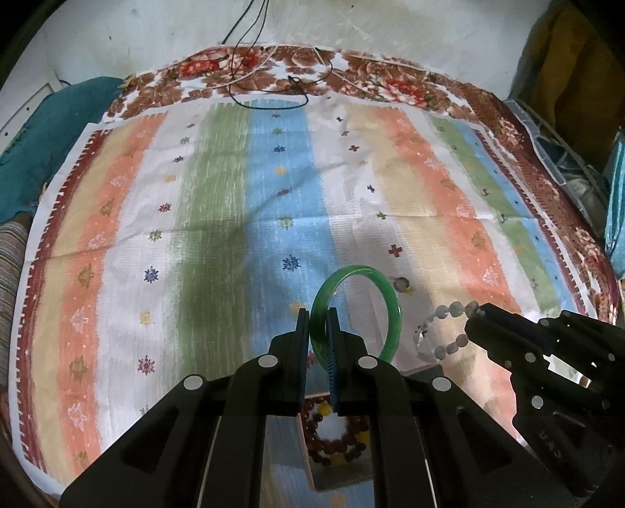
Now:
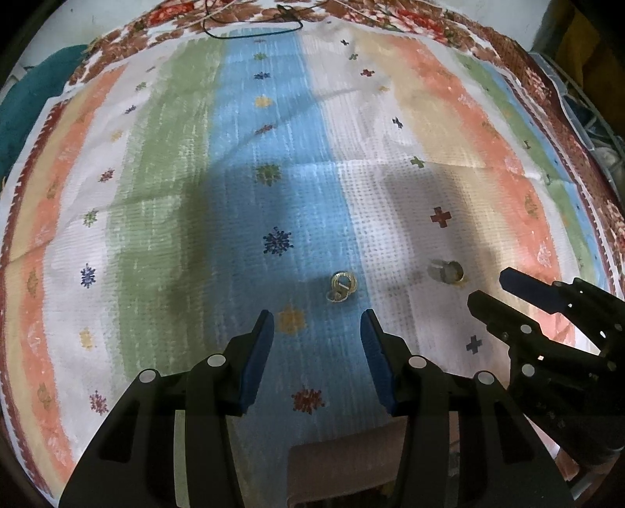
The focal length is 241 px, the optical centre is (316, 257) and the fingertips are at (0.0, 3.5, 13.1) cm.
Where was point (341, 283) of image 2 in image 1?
[329, 289]
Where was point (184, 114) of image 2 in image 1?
[225, 173]
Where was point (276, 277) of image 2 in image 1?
[290, 284]
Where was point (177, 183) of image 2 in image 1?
[225, 222]
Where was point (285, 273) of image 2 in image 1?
[295, 282]
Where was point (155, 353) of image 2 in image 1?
[206, 327]
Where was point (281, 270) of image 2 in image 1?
[293, 280]
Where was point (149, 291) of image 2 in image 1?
[204, 289]
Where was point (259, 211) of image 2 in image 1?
[280, 245]
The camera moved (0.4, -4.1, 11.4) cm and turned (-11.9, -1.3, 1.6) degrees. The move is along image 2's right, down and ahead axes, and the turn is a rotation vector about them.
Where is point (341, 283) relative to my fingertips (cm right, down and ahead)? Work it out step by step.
Same point in image 1: (329, 289)
Lens distortion: small
With the camera's turn undone = (329, 289) rotated by (11.9, 1.3, -1.6) degrees = (335, 238)
Shift in y = 238 - 283 = -45 px
Pixels from centre = 238 - 257 = -19 px
Depth = (focal length * move down - pixels from centre * move ahead) / shift = (241 * (-4.1) - (-19) * 11.4) / (-45) = (-988.1 - (-216.6)) / (-45) = -771.5 / (-45) = 17.1 cm
Right of the camera = (x - centre x) * depth / focal length = (341 - 316) * 17.1 / 241 = 1.8 cm
Down from the camera = (y - centre y) * depth / focal length = (283 - 257) * 17.1 / 241 = 1.8 cm
Offset = (right, down, depth) - fingertips = (1.8, 1.8, 17.1) - (0.0, 3.5, 13.1) = (1.8, -1.7, 4.0) cm
If I closed now, would that point be between the fingertips? no
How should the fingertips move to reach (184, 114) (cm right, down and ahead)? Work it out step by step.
Same point in image 1: (225, 173)
Lens distortion: too large to triangulate
Estimated depth ~ 20.4 cm
Right of the camera ~ -14.8 cm
Down from the camera ~ -16.0 cm
Offset = (right, down, depth) - fingertips = (-14.8, -16.0, 20.4) - (0.0, 3.5, 13.1) = (-14.8, -19.5, 7.3) cm
If I closed now, would that point be between the fingertips? no
